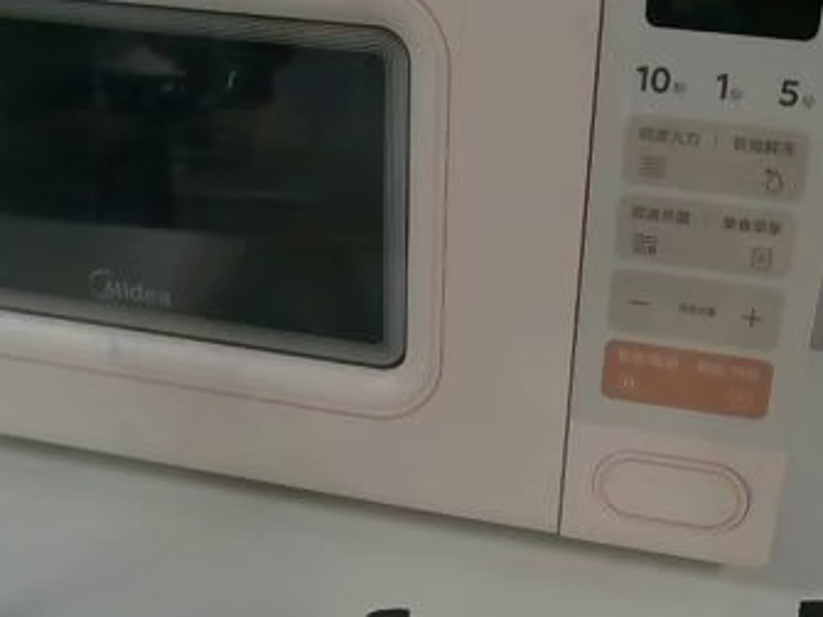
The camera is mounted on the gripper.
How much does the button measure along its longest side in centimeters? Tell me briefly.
I make the button about 5.8 centimetres.

